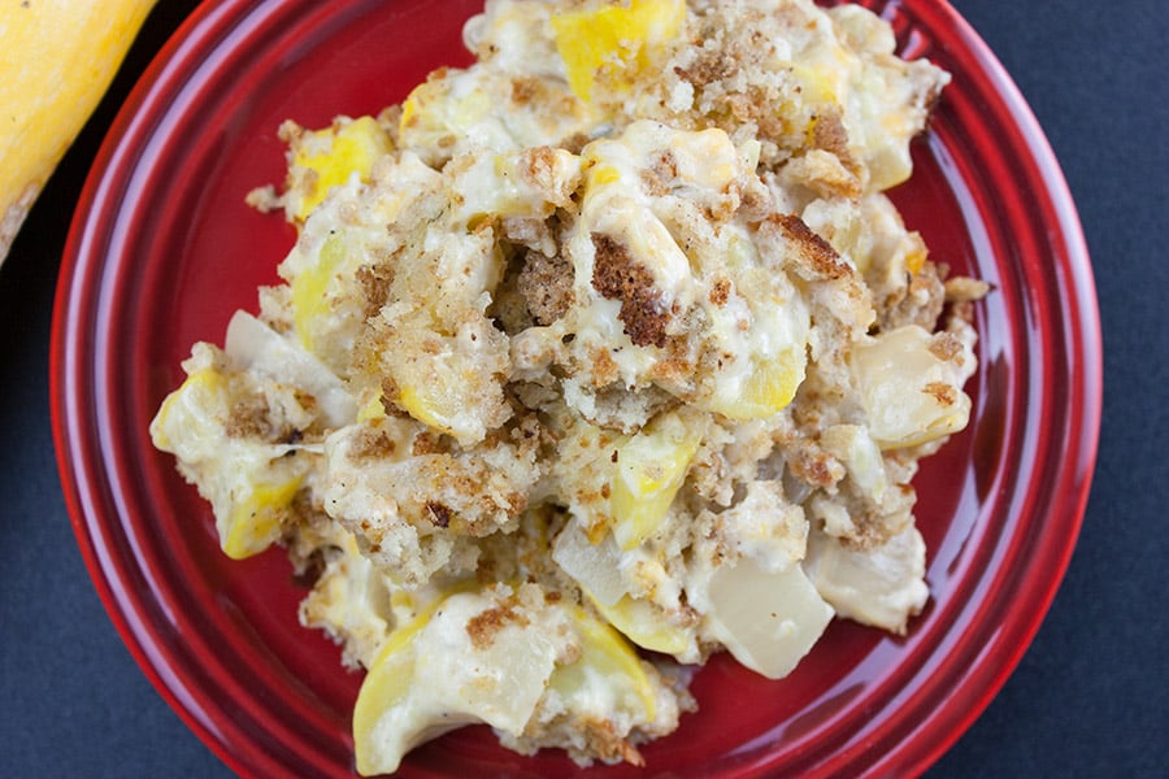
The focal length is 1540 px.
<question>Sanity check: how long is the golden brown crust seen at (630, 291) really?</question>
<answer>Roughly 2.3cm.</answer>
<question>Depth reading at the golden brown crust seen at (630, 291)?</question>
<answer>Approximately 27.0cm.</answer>
